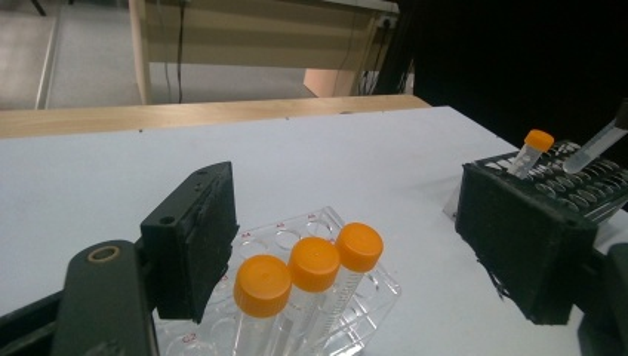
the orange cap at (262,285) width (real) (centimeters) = 2.0
